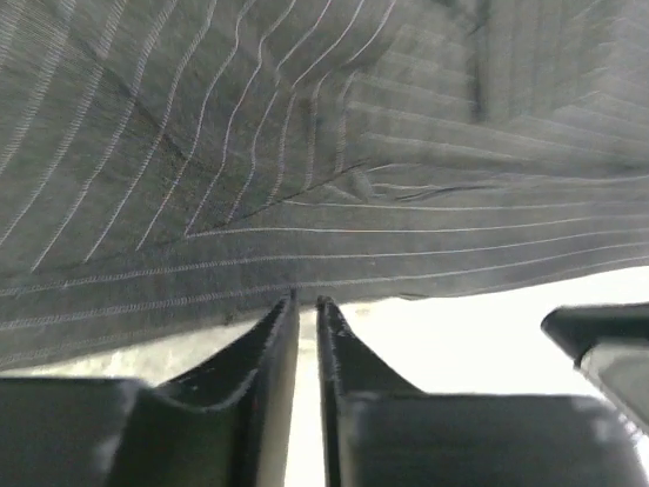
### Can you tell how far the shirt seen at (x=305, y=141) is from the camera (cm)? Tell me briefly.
Measured from the camera, the shirt seen at (x=305, y=141) is 18.9 cm away.

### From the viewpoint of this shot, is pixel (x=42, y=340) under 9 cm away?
no

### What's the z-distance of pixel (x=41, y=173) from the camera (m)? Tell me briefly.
Along the camera's viewing axis, pixel (x=41, y=173) is 0.139 m out.

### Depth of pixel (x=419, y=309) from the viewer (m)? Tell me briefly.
In camera coordinates, pixel (x=419, y=309) has a depth of 0.273 m.

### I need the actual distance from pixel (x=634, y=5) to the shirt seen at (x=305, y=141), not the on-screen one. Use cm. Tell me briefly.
The actual distance between pixel (x=634, y=5) and the shirt seen at (x=305, y=141) is close to 25.0 cm.

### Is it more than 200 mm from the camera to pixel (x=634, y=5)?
yes

